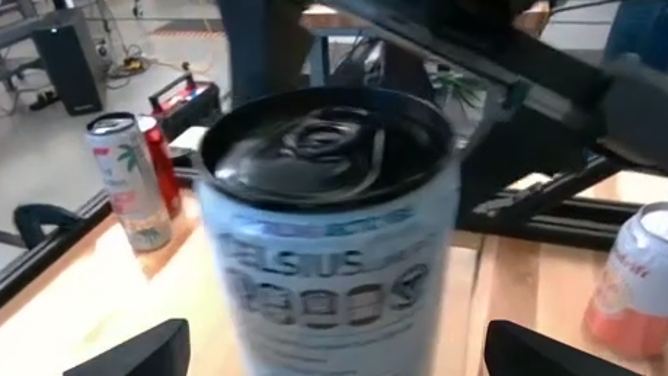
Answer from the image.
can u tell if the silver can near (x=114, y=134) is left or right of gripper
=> I'd say left.
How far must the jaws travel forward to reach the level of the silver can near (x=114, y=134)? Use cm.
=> 40.1 cm more.
